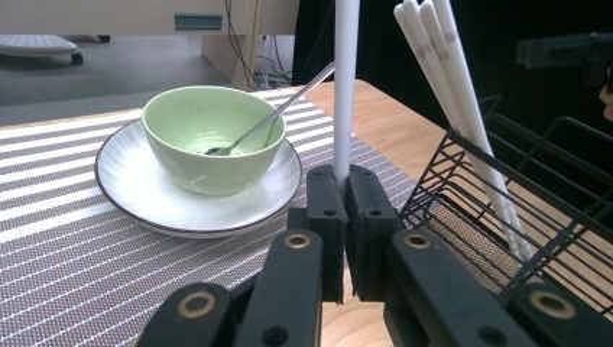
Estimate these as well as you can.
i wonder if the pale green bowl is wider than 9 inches no
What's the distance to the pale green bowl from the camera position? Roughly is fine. Maybe 12 inches.
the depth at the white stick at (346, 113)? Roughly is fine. Looks like 4 inches.
